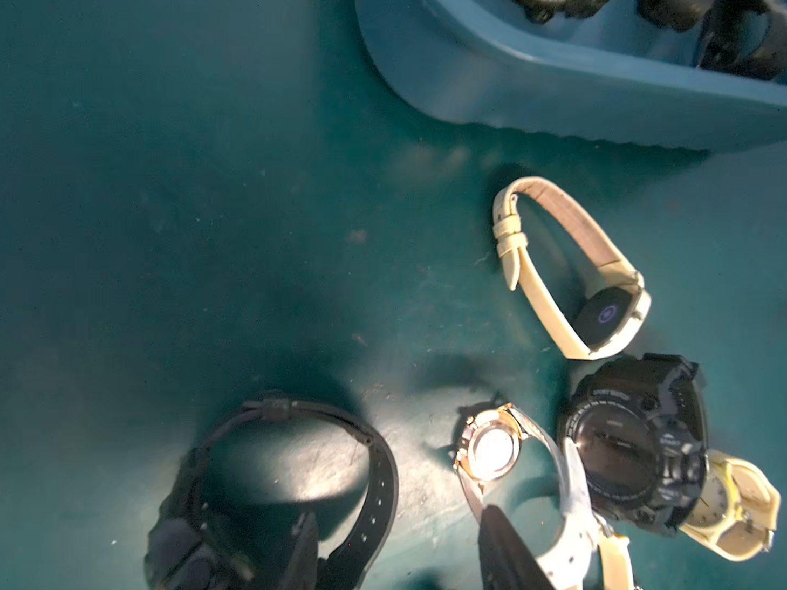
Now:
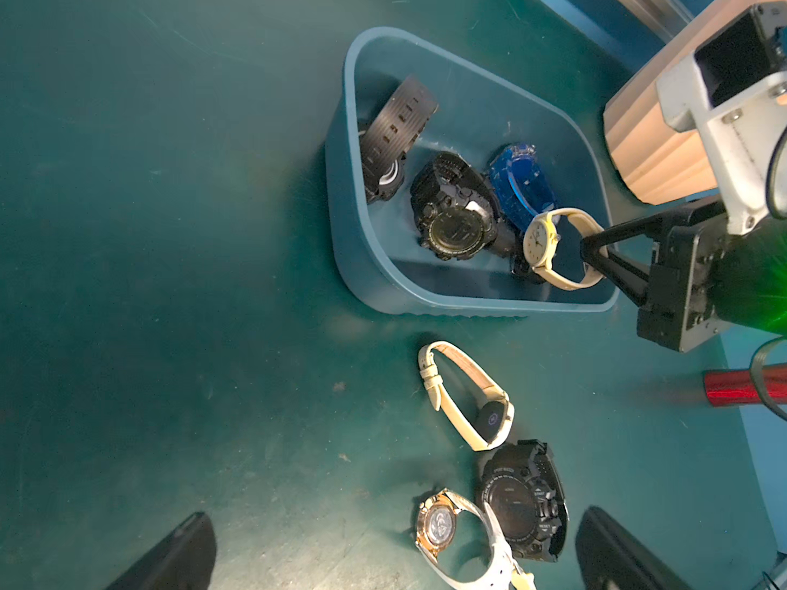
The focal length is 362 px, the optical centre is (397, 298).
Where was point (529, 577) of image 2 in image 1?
[622, 541]
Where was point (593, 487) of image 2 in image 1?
[755, 439]
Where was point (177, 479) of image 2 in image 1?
[120, 332]
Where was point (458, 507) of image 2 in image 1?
[526, 432]
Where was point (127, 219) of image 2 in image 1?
out of view
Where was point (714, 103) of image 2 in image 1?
out of view
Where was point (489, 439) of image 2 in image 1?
[595, 345]
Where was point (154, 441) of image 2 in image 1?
[84, 279]
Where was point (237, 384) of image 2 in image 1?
[199, 216]
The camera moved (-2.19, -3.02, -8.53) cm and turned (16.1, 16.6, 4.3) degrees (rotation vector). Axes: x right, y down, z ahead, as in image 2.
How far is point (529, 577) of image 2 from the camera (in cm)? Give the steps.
Same point in image 1: (622, 541)
Lens distortion: small, but non-square pixels can throw off triangulation
Estimated depth ≈ 24.4 cm
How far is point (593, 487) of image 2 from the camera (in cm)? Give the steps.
Same point in image 1: (755, 439)
Lens distortion: small, but non-square pixels can throw off triangulation
Estimated depth ≈ 32.2 cm
